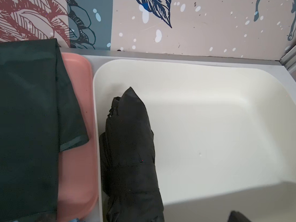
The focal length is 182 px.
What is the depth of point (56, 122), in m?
0.27
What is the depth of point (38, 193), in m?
0.22
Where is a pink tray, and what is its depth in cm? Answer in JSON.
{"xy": [79, 100], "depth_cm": 30.9}
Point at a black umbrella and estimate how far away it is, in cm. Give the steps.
Pixel: (131, 166)
Opposite edges: (101, 173), (155, 166)
Size in the image = sqrt((155 - 101)**2 + (173 - 166)**2) = 54 px
Real size ~ 6.9 cm
Depth = focal length * real size / size in the image = 182 * 6.9 / 54 = 23.3 cm
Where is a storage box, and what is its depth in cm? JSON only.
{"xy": [222, 142], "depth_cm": 34.3}
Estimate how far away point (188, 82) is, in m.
0.34
